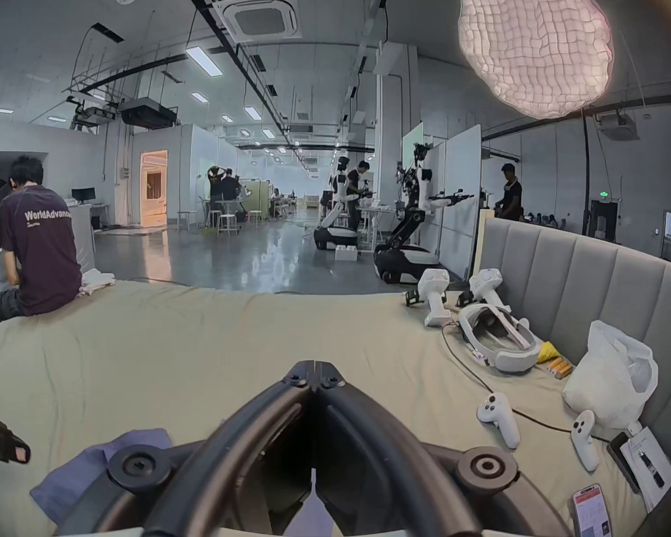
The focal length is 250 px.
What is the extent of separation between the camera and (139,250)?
3461mm

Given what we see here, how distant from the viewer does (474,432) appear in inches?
14.47

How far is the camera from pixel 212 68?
323.8 centimetres

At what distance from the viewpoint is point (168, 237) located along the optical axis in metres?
4.56

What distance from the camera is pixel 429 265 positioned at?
2.57 meters

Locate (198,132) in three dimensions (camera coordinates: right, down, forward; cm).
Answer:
(-375.9, -374.8, 561.7)

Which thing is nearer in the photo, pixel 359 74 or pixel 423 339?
pixel 423 339

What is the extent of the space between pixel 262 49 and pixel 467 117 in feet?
19.59

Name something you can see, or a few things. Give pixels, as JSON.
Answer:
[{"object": "headboard", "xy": [611, 279]}, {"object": "bag", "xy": [613, 379]}]

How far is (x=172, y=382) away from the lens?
0.43 meters

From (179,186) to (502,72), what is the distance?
23.467 feet

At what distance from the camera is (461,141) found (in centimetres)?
252.0

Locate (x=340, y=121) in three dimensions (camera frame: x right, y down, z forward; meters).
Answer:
(0.213, -4.296, 6.558)

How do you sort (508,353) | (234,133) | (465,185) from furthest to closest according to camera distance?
(234,133)
(465,185)
(508,353)

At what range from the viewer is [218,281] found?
2.55 metres

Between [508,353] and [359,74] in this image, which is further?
[359,74]

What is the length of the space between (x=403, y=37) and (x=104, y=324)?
6.80 m

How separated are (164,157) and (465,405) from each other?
8003mm
